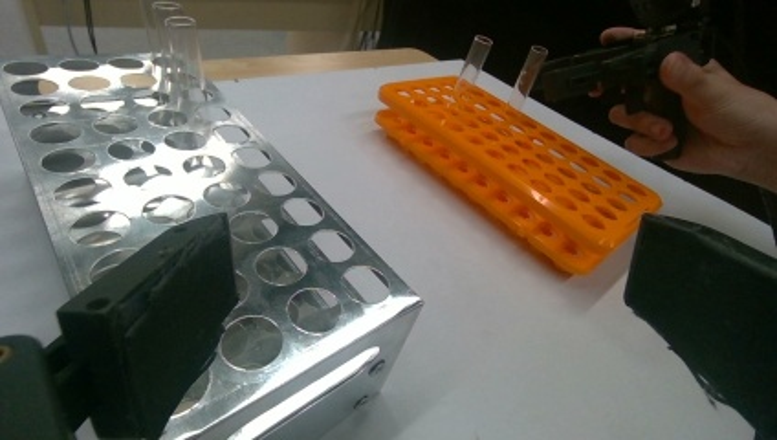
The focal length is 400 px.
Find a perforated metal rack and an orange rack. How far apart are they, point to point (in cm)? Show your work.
Perforated metal rack: at (142, 164), depth ≈ 17.5 cm
Orange rack: at (565, 200), depth ≈ 29.6 cm
Offset in the image plane ≈ 24.2 cm
Depth offset = 29.6 - 17.5 = 12.1 cm
Straight-line distance = √(offset in the image plane² + depth offset²) = √(24.2² + 12.1²) = 27.1 cm
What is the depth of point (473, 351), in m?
0.232
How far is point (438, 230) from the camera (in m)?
0.310
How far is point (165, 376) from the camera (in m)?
0.064
